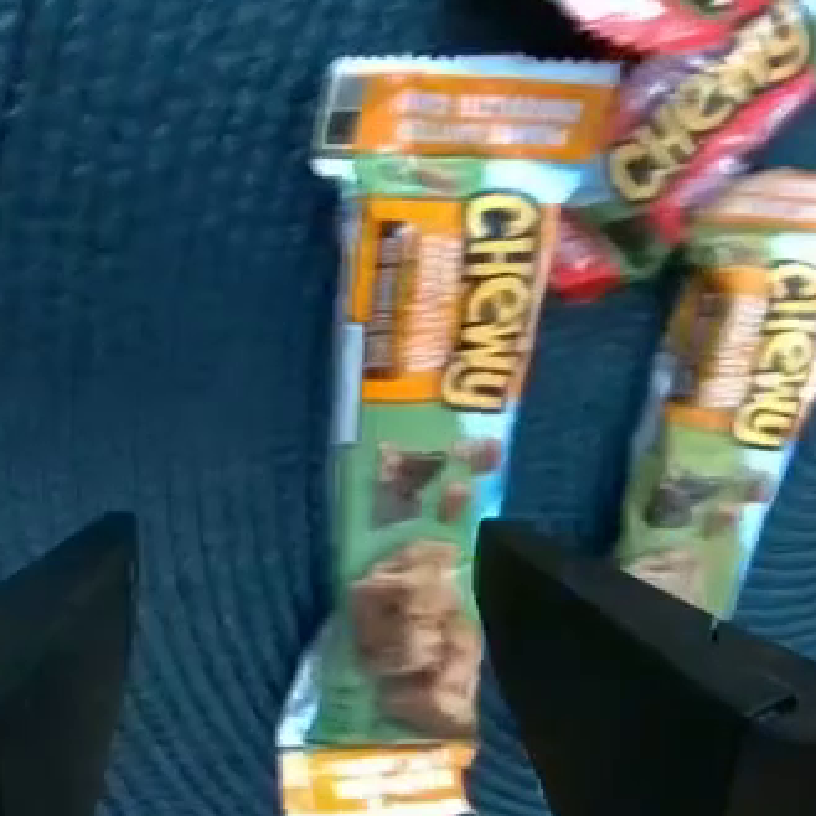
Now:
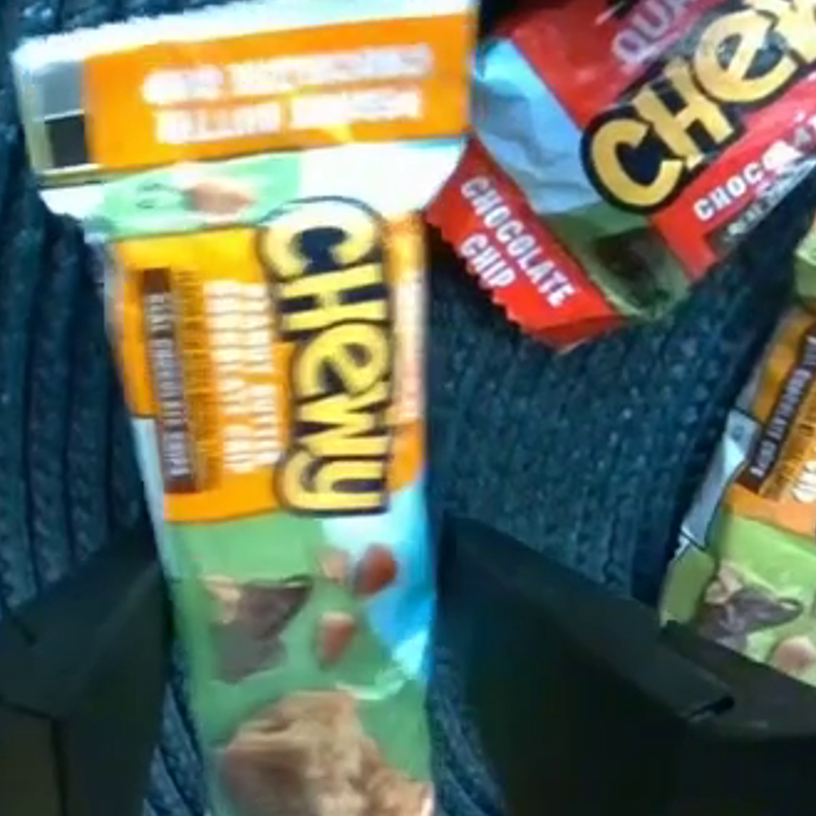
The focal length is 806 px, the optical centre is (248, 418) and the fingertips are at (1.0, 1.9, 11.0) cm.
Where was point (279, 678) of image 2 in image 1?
[409, 529]
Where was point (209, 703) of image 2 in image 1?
[355, 543]
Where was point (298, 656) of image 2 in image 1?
[427, 513]
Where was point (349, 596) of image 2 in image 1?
[468, 472]
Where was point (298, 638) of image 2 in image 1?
[429, 500]
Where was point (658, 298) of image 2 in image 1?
[647, 262]
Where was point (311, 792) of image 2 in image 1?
[409, 627]
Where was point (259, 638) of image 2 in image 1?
[403, 496]
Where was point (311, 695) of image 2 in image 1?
[429, 544]
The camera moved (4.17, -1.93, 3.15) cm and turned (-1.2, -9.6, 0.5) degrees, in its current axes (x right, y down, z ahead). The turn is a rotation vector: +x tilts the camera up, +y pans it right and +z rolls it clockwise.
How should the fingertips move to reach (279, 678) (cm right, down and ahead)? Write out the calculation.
Match in image 1: (409, 529)
Lens distortion: small
Corrected for the turn = (409, 529) rotated by (1.2, 9.6, -0.5) degrees = (556, 515)
Disparity in x = 556 - 279 = 277 px
Pixels from centre = 556 - 248 = 308 px
Depth = (focal length * move right - pixels from centre * move ahead) / disparity = (806 * 4.17 - 308 * 3.15) / 277 = (3361.02 - 970.2) / 277 = 2390.82 / 277 = 8.6 cm
Right of the camera = (x - centre x) * depth / focal length = (279 - 248) * 8.6 / 806 = 0.3 cm
Down from the camera = (y - centre y) * depth / focal length = (678 - 418) * 8.6 / 806 = 2.8 cm
From the fingertips = (right, down, depth) - fingertips = (0.3, 2.8, 8.6) - (1.0, 1.9, 11.0) = (-0.7, 0.9, -2.4) cm
If I closed now, would that point be between the fingertips? yes
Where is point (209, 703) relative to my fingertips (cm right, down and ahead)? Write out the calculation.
Match in image 1: (355, 543)
Lens distortion: small
Corrected for the turn = (355, 543) rotated by (1.2, 9.6, -0.5) degrees = (497, 529)
Disparity in x = 497 - 209 = 288 px
Pixels from centre = 497 - 248 = 249 px
Depth = (focal length * move right - pixels from centre * move ahead) / disparity = (806 * 4.17 - 249 * 3.15) / 288 = (3361.02 - 784.35) / 288 = 2576.67 / 288 = 8.9 cm
Right of the camera = (x - centre x) * depth / focal length = (209 - 248) * 8.9 / 806 = -0.4 cm
Down from the camera = (y - centre y) * depth / focal length = (703 - 418) * 8.9 / 806 = 3.1 cm
From the fingertips = (right, down, depth) - fingertips = (-0.4, 3.1, 8.9) - (1.0, 1.9, 11.0) = (-1.4, 1.2, -2.1) cm
If I closed now, would that point be between the fingertips? yes
